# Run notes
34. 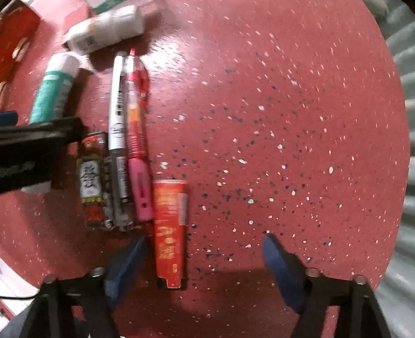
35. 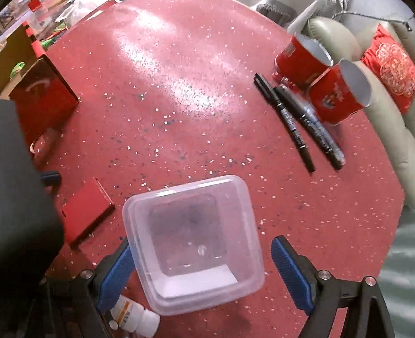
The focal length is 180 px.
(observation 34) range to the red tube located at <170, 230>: 10cm.
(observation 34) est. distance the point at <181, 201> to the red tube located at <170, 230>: 2cm.
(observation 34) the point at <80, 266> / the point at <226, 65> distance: 20cm.
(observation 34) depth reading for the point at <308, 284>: 6cm.
